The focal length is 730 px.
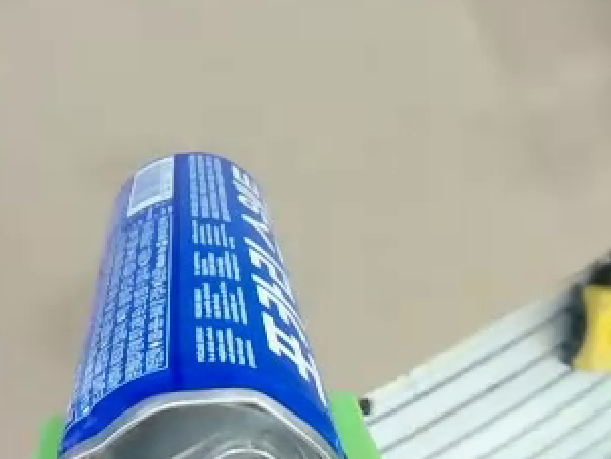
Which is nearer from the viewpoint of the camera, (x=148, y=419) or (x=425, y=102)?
(x=148, y=419)

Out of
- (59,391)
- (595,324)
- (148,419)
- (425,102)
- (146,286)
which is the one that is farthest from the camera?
(595,324)

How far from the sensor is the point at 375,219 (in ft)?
1.640

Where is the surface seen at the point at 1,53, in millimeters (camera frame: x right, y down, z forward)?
(-195, -115, 439)

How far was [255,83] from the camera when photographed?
1.569 ft

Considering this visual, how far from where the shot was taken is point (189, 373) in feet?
0.382

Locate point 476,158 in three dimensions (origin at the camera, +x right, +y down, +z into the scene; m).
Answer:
(0.123, -0.049, 0.517)

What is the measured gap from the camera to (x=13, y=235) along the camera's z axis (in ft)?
1.460

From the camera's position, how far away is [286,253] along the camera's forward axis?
1.597 feet

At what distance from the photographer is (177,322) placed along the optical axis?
0.130 meters

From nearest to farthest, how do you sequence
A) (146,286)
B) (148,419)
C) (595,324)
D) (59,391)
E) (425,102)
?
1. (148,419)
2. (146,286)
3. (59,391)
4. (425,102)
5. (595,324)

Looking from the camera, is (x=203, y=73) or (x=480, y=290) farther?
(x=480, y=290)

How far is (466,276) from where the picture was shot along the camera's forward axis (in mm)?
517

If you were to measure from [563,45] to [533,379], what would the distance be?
1.054ft

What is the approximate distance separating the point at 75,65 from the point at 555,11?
14.08 inches

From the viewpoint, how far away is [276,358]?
125 millimetres

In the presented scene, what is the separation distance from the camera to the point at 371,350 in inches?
19.77

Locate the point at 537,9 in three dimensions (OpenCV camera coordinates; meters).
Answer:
(0.181, -0.164, 0.527)

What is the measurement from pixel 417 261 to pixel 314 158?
102 millimetres

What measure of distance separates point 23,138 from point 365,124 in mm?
228

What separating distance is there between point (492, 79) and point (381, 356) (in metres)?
0.212

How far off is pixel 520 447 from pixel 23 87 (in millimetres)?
556

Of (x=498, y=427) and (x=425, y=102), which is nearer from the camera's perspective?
(x=425, y=102)
